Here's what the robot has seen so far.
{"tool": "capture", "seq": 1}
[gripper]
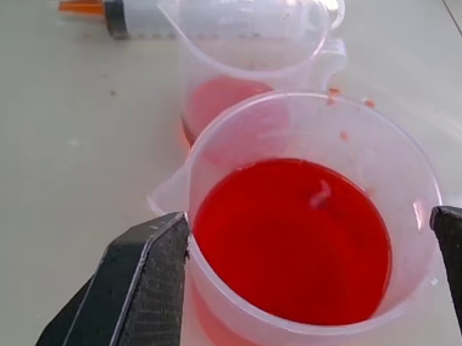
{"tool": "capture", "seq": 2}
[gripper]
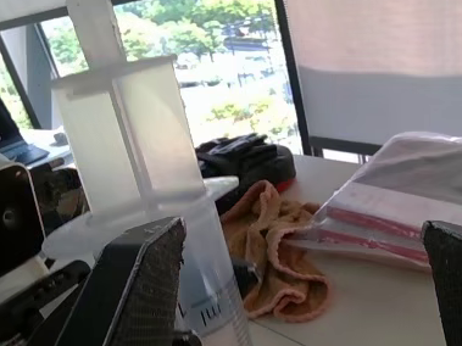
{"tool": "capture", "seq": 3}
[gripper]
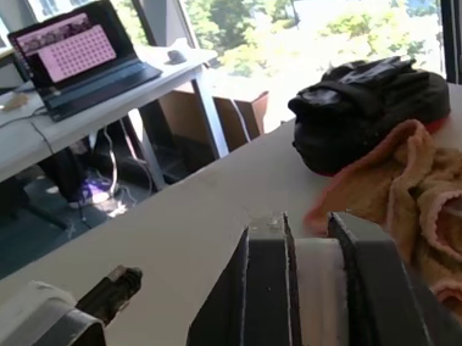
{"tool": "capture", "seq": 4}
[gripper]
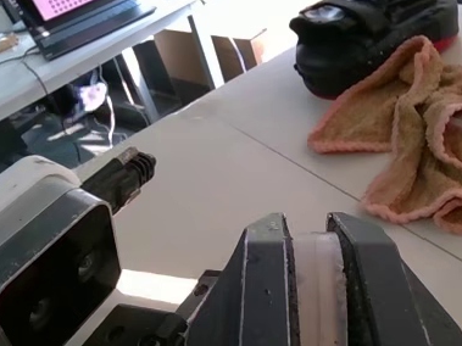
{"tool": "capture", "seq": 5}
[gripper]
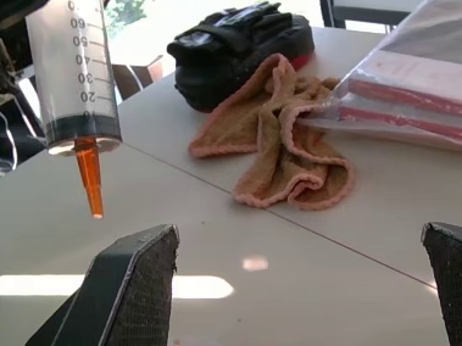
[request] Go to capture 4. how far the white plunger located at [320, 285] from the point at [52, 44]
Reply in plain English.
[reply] It comes to 150.5 cm.
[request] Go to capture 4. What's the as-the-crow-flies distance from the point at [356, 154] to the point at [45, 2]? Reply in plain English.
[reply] The distance is about 133.8 cm.
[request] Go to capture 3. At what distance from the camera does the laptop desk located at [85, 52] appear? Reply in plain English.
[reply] That's 160.1 cm.
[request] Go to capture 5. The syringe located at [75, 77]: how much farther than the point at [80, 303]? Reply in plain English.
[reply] The syringe located at [75, 77] sits 19.1 cm further back.
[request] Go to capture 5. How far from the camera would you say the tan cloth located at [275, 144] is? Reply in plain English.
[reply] It's 53.1 cm away.
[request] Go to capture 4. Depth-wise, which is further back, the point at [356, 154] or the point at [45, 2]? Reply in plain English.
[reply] The point at [45, 2] is deeper.
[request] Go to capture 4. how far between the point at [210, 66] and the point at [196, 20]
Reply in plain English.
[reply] About 15.3 cm.
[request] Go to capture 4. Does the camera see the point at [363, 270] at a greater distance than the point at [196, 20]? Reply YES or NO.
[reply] NO
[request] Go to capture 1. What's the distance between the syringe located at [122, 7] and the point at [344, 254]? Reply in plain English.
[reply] 19.8 cm
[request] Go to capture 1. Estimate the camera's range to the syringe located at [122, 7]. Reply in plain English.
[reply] Roughly 30.1 cm from the viewpoint.
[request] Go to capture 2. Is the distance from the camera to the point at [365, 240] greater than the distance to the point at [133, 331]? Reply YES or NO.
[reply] YES
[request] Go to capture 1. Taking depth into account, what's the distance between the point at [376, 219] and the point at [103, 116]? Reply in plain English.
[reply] Best guess: 17.3 cm.
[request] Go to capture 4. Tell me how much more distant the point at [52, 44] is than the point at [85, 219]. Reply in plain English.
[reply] Something like 130.6 cm.
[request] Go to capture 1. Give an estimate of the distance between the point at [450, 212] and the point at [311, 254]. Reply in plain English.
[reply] I get 12.7 cm.
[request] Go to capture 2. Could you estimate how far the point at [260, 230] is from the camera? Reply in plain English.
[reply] The point at [260, 230] sits about 63.3 cm away.
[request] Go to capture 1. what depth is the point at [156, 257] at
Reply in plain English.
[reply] I'd estimate 7.8 cm.
